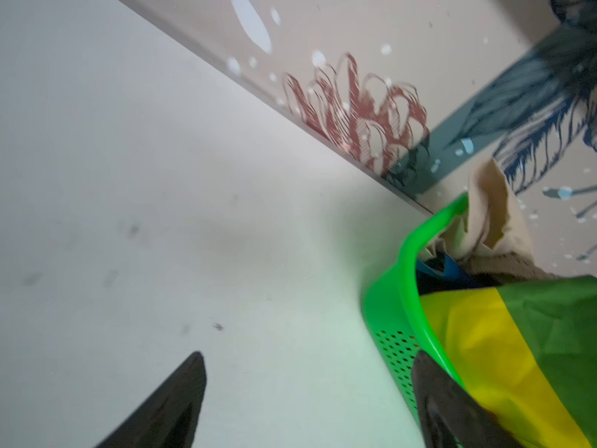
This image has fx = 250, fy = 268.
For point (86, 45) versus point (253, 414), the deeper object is point (86, 45).
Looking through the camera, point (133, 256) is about 198 millimeters away.
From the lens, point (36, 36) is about 223 millimeters away.
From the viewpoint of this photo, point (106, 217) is 199 millimeters away.
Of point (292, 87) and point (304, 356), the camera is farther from point (292, 87).
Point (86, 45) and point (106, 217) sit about 167 millimeters from each other.
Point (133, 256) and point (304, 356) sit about 165 millimeters from each other.
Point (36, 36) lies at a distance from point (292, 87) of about 257 millimeters.
